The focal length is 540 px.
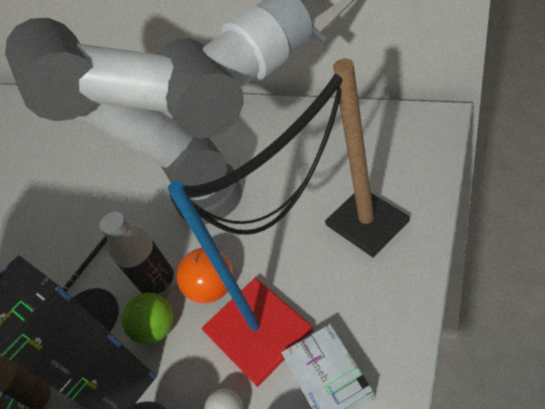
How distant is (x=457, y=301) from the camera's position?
133.8cm

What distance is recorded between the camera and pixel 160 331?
654 mm

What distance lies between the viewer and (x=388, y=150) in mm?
794

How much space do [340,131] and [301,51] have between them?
0.472ft

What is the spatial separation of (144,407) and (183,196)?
247 mm

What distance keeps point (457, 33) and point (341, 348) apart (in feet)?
1.516

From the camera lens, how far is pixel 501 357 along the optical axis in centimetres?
145.4

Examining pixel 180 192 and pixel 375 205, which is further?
pixel 375 205

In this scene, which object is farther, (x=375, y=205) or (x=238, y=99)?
(x=375, y=205)

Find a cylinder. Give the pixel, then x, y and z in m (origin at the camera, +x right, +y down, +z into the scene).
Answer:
[15, 383], at (-0.293, 0.203, 0.617)

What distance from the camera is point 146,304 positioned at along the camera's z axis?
2.147ft

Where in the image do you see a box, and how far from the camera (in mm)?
(328, 372), 581 mm

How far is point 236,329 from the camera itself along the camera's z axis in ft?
2.146

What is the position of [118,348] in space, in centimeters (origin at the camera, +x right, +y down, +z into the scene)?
(-16.5, 15.4, 57.9)

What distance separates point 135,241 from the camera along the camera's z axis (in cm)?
64.3

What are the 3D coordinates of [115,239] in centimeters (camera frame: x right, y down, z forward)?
(-18.4, 4.1, 63.3)

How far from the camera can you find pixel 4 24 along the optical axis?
101.8 centimetres

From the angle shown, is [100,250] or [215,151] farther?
[100,250]

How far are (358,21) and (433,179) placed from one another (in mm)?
253

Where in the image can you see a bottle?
[138,256]
